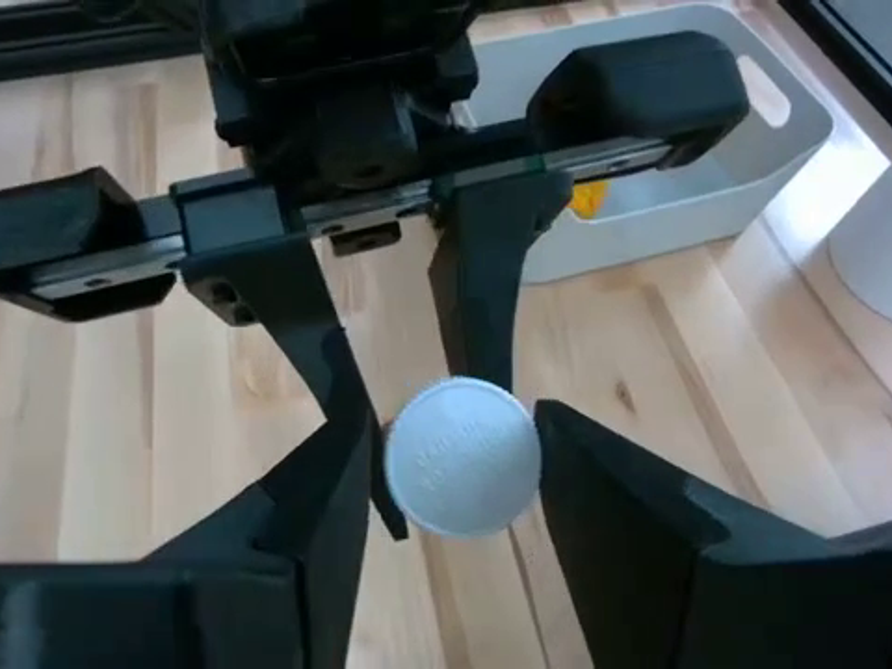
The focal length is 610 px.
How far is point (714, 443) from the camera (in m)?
0.32
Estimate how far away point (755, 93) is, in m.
0.39
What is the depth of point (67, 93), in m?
0.48
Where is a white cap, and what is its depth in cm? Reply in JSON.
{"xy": [461, 443], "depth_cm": 10.1}
